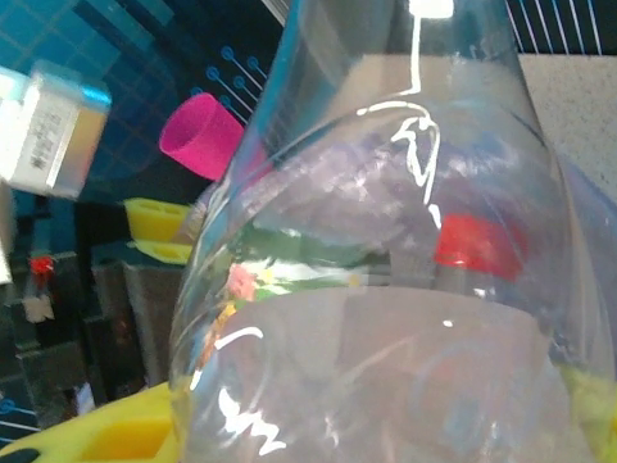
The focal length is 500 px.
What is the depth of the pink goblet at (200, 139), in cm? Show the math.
True size ≈ 8.3 cm
Edge pixels: (182, 166), (223, 105)
Size in pixels = √((223 − 182)² + (166 − 105)²) = 73 px
Depth = focal length × true size / size in pixels = 500 × 8.3 / 73 = 56.8 cm
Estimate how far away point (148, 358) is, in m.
0.197
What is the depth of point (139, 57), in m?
0.616
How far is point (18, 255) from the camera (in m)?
0.179
